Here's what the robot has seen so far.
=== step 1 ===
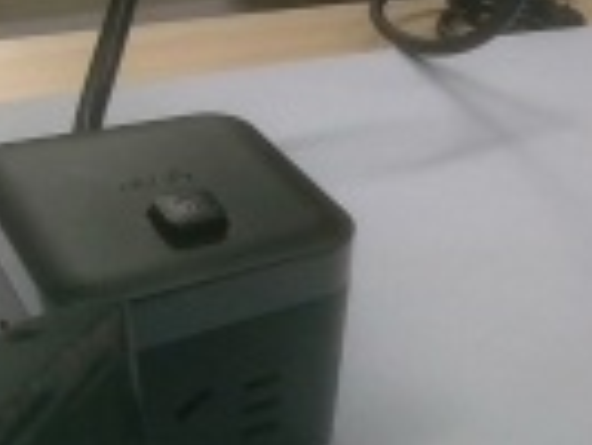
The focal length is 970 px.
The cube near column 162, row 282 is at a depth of 0.171 metres.
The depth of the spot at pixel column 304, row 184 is 0.199 metres.
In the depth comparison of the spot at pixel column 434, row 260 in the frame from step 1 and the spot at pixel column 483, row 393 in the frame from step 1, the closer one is the spot at pixel column 483, row 393 in the frame from step 1.
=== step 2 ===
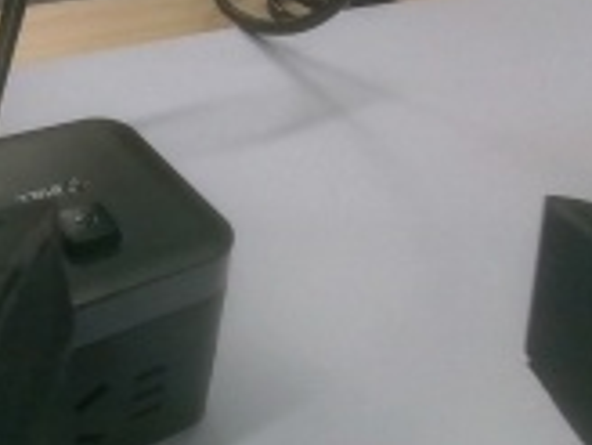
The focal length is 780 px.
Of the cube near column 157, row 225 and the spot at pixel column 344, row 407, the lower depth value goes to the cube near column 157, row 225.
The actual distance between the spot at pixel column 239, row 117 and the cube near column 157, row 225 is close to 0.159 metres.
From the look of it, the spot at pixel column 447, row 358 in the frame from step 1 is 0.242 metres from the camera.
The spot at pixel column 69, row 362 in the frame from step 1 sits 0.077 metres from the camera.
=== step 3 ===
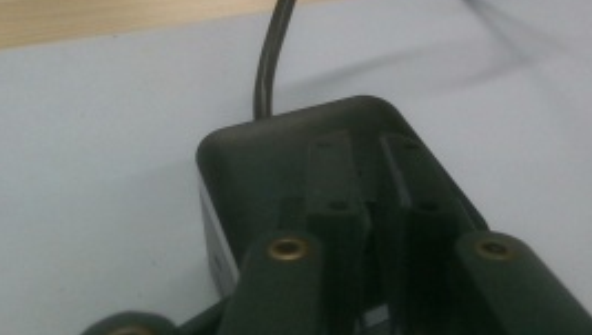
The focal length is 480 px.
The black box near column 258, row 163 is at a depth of 0.123 metres.
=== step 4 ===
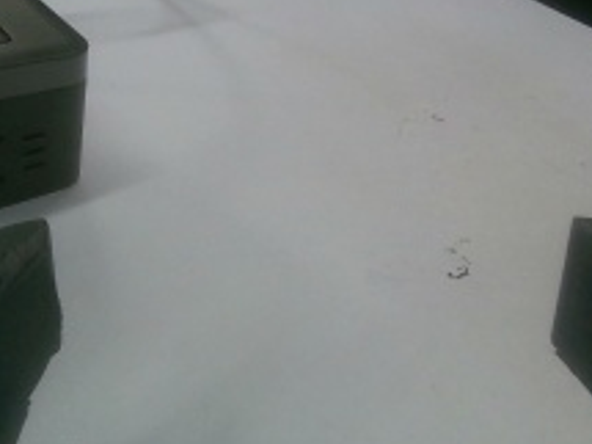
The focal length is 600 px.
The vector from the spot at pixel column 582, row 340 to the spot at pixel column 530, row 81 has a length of 0.381 metres.
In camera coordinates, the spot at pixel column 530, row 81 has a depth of 0.434 metres.
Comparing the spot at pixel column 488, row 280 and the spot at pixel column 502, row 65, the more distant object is the spot at pixel column 502, row 65.
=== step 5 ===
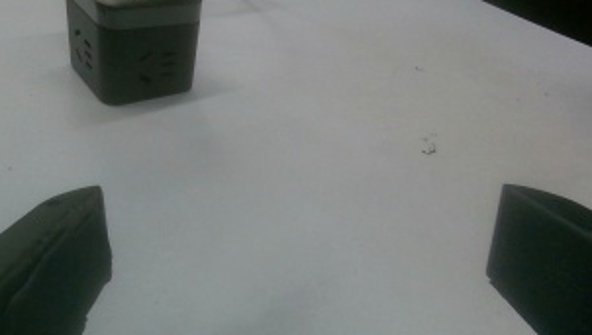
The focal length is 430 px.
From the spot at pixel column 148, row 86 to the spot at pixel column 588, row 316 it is 0.222 metres.
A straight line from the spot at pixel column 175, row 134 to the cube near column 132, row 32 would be 0.056 metres long.
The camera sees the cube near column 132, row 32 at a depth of 0.211 metres.
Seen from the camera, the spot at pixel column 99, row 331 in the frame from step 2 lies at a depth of 0.150 metres.
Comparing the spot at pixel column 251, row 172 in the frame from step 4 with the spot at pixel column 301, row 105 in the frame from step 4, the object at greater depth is the spot at pixel column 301, row 105 in the frame from step 4.
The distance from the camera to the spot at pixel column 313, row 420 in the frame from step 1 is 0.204 metres.
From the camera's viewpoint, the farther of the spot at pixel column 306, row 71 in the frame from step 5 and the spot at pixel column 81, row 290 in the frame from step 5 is the spot at pixel column 306, row 71 in the frame from step 5.
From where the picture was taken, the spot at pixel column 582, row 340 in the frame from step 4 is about 0.093 metres away.
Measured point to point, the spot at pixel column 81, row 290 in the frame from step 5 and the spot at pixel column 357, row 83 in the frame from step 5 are 0.282 metres apart.
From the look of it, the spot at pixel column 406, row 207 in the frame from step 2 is 0.285 metres from the camera.
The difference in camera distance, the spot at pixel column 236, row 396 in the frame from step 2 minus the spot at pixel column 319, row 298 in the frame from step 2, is -0.035 metres.
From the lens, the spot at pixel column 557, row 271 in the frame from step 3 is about 0.172 metres away.
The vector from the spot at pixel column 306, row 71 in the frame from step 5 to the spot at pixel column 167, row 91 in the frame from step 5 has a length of 0.116 metres.
